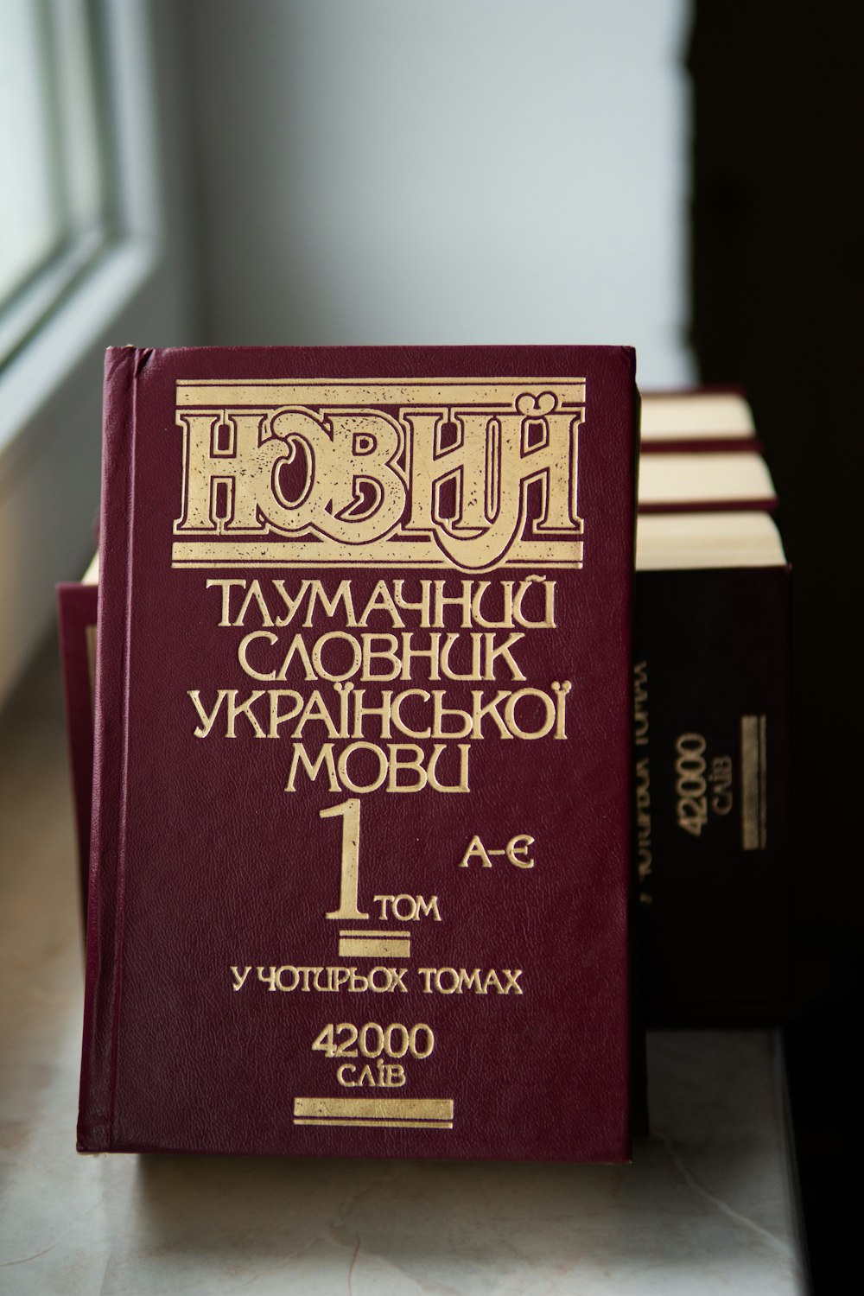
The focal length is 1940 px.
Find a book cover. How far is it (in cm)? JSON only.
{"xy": [365, 756], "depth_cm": 49.4}
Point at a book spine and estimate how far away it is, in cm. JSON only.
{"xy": [111, 762], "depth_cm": 49.9}
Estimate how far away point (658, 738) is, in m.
0.541
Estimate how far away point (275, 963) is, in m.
0.492
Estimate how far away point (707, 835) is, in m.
0.542
